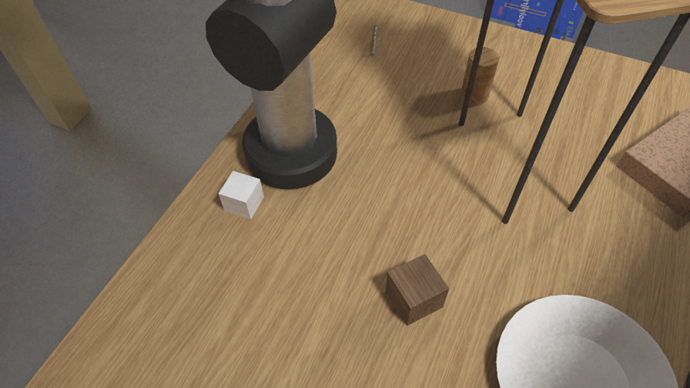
<question>Is the separation between the block seen at (416, 289) and the camera under 20 cm?
Options: No | Yes</question>
<answer>No</answer>
<question>i need the depth for the cylinder seen at (482, 75)
Options: 118.5 cm | 65.8 cm</question>
<answer>65.8 cm</answer>
<question>What's nearer the camera in this picture, the point at (290, 141) or the point at (660, 379)?
Options: the point at (290, 141) | the point at (660, 379)</question>
<answer>the point at (660, 379)</answer>
<question>Tell me if the point at (275, 117) is farther away than the point at (540, 95).
Options: No | Yes</question>
<answer>No</answer>
<question>Distance from camera to the point at (269, 88): does it exceed 22 cm?
Options: Yes | No</question>
<answer>Yes</answer>
<question>farther from camera: the point at (325, 112) or the point at (612, 373)?
Options: the point at (612, 373) | the point at (325, 112)</question>
<answer>the point at (325, 112)</answer>
